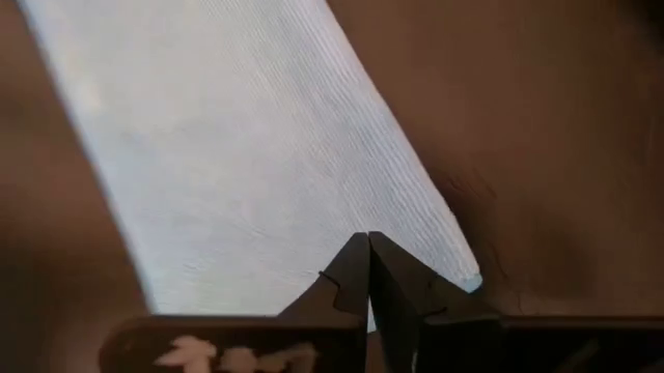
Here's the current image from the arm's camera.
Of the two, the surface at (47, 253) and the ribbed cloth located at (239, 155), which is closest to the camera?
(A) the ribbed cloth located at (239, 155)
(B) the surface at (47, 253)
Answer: (A) the ribbed cloth located at (239, 155)
